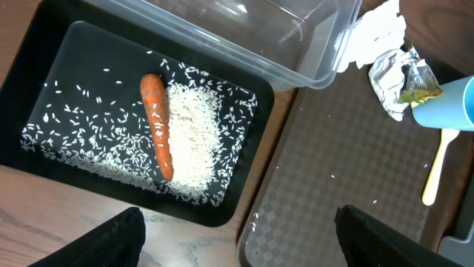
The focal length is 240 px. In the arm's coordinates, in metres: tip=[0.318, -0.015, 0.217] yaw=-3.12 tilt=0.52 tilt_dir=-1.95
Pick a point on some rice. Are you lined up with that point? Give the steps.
Rice: pixel (197, 133)
Spot straight below the gripper: (200, 163)
Offset right in the picture ≈ -0.004 m
Offset up in the picture ≈ 0.038 m
Picture right, in the arm's axes = (cos(yaw), sin(yaw)) = (cos(-3.12), sin(-3.12)) = (-1.000, -0.022)
Picture up, in the arm's axes = (-sin(yaw), cos(yaw)) = (0.022, -1.000)
Move = offset right × picture right + offset up × picture up = -0.004 × (-1.000, -0.022) + 0.038 × (0.022, -1.000) = (0.005, -0.038) m
New position = tip + move = (0.318, -0.015) + (0.005, -0.038) = (0.323, -0.053) m
Length of the move = √(0.005² + (-0.038)²) = 0.038 m
Lined up (within 0.02 m)? 0.038 ≥ 0.02, so no
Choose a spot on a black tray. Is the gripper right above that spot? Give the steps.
Black tray: pixel (96, 60)
Spot straight below the gripper: (200, 163)
Offset right in the picture ≈ -0.126 m
Offset up in the picture ≈ 0.126 m
Picture right, in the arm's axes = (cos(yaw), sin(yaw)) = (cos(-3.12), sin(-3.12)) = (-1.000, -0.022)
Picture up, in the arm's axes = (-sin(yaw), cos(yaw)) = (0.022, -1.000)
Move = offset right × picture right + offset up × picture up = -0.126 × (-1.000, -0.022) + 0.126 × (0.022, -1.000) = (0.129, -0.123) m
New position = tip + move = (0.318, -0.015) + (0.129, -0.123) = (0.447, -0.138) m
Length of the move = √(0.129² + (-0.123)²) = 0.178 m
Lined up (within 0.02 m)? 0.178 ≥ 0.02, so no
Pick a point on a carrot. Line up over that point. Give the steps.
Carrot: pixel (156, 127)
Spot straight below the gripper: (200, 163)
Offset right in the picture ≈ -0.052 m
Offset up in the picture ≈ 0.045 m
Picture right, in the arm's axes = (cos(yaw), sin(yaw)) = (cos(-3.12), sin(-3.12)) = (-1.000, -0.022)
Picture up, in the arm's axes = (-sin(yaw), cos(yaw)) = (0.022, -1.000)
Move = offset right × picture right + offset up × picture up = -0.052 × (-1.000, -0.022) + 0.045 × (0.022, -1.000) = (0.053, -0.044) m
New position = tip + move = (0.318, -0.015) + (0.053, -0.044) = (0.371, -0.059) m
Length of the move = √(0.053² + (-0.044)²) = 0.069 m
Already lined up (within 0.02 m)? 0.069 ≥ 0.02, so no
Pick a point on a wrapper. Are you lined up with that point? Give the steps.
Wrapper: pixel (411, 81)
Spot straight below the gripper: (200, 163)
Offset right in the picture ≈ 0.290 m
Offset up in the picture ≈ 0.115 m
Picture right, in the arm's axes = (cos(yaw), sin(yaw)) = (cos(-3.12), sin(-3.12)) = (-1.000, -0.022)
Picture up, in the arm's axes = (-sin(yaw), cos(yaw)) = (0.022, -1.000)
Move = offset right × picture right + offset up × picture up = 0.290 × (-1.000, -0.022) + 0.115 × (0.022, -1.000) = (-0.287, -0.121) m
New position = tip + move = (0.318, -0.015) + (-0.287, -0.121) = (0.031, -0.136) m
Length of the move = √((-0.287)² + (-0.121)²) = 0.311 m
Lined up (within 0.02 m)? 0.311 ≥ 0.02, so no
